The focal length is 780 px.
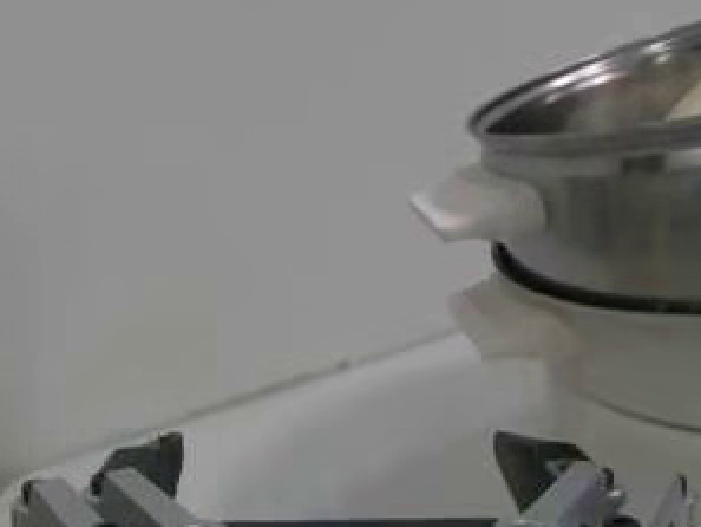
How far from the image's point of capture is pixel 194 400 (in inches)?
27.28

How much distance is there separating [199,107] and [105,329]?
0.682ft

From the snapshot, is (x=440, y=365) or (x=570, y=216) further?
(x=440, y=365)

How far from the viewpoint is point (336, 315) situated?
0.692 m

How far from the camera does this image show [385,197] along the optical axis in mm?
671

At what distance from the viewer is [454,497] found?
18.91 inches

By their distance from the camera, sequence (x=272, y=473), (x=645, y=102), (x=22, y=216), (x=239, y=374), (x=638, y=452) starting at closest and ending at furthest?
1. (x=638, y=452)
2. (x=645, y=102)
3. (x=272, y=473)
4. (x=22, y=216)
5. (x=239, y=374)

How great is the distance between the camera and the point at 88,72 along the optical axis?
60.6 cm

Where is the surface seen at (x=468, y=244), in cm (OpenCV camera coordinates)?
(10.3, -1.7, 69.3)

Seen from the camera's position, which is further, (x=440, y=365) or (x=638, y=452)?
(x=440, y=365)

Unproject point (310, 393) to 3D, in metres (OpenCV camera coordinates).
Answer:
(-0.036, 0.113, 0.676)

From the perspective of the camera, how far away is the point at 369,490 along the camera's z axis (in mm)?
513

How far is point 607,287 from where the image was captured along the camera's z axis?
307 millimetres

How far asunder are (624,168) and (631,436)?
12.1 cm

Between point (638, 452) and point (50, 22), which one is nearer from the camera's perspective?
point (638, 452)

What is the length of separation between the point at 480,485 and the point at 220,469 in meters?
0.210

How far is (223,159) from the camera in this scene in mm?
641

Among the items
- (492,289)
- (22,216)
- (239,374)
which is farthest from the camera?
(239,374)

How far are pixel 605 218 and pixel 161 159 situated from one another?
426mm

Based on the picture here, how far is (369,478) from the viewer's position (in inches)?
20.68

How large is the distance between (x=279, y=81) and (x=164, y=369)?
0.885 ft

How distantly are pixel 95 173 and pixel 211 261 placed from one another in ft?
0.395

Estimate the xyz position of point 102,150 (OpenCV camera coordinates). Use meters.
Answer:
(-0.203, -0.093, 0.623)
